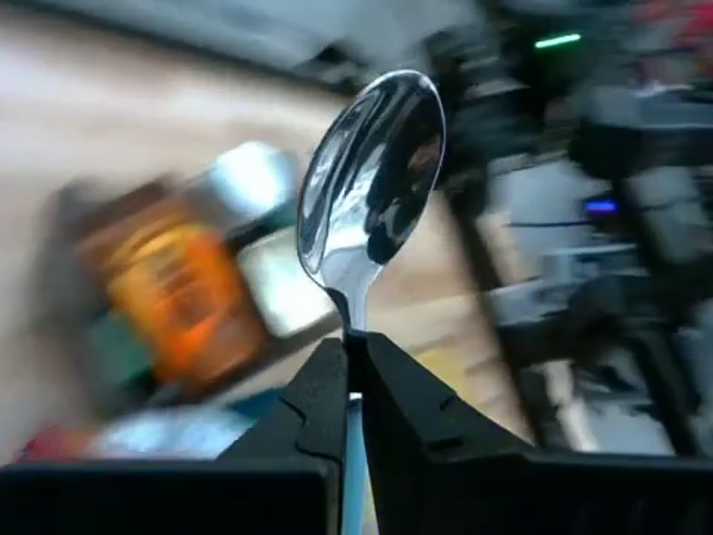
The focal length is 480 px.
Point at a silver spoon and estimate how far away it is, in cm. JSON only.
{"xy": [372, 156], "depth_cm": 11.1}
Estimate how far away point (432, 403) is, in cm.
7.2
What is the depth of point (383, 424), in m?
0.07
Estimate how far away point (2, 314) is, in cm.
27.7
